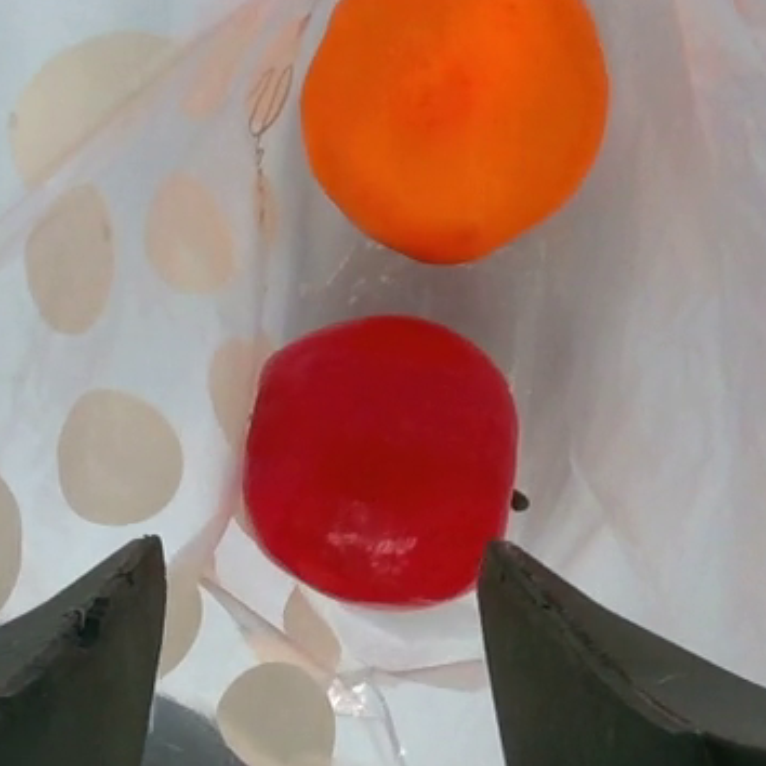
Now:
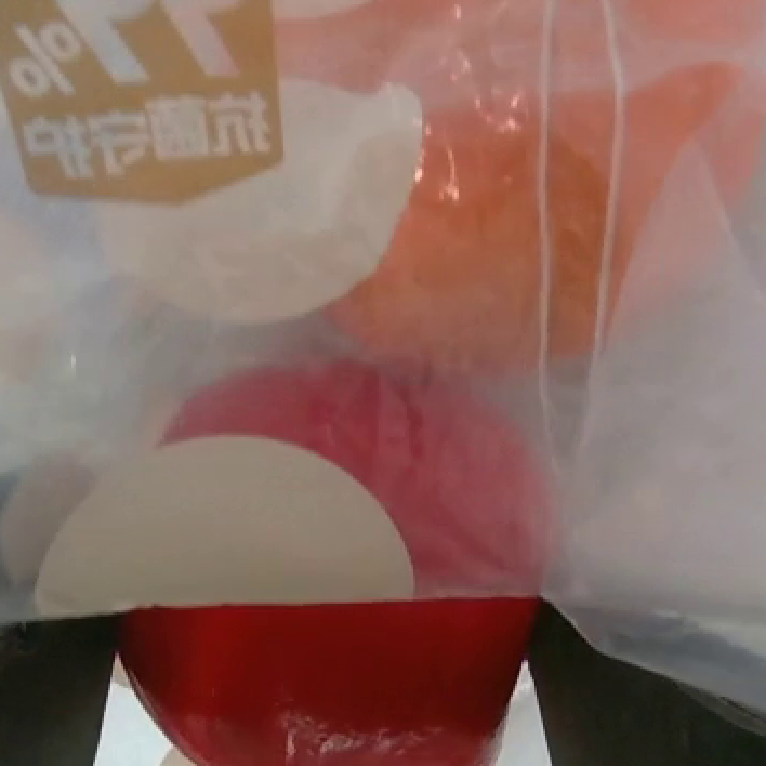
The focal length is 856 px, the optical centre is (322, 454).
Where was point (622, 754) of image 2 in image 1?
on the gripper
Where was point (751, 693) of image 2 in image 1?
on the gripper
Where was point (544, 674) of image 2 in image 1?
on the gripper
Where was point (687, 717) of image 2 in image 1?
on the gripper
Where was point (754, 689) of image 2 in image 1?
on the gripper
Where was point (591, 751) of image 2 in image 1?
on the gripper
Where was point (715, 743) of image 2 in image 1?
on the gripper
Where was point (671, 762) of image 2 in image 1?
on the gripper
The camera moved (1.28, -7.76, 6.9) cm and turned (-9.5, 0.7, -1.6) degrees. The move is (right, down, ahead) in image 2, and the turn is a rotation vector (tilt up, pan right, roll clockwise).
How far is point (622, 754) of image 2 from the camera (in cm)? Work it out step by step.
Same point in image 1: it moves with the camera, so can't triangulate
Estimated depth ~ 10.0 cm
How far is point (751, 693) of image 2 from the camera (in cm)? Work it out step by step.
Same point in image 1: it moves with the camera, so can't triangulate
Estimated depth ~ 8.1 cm
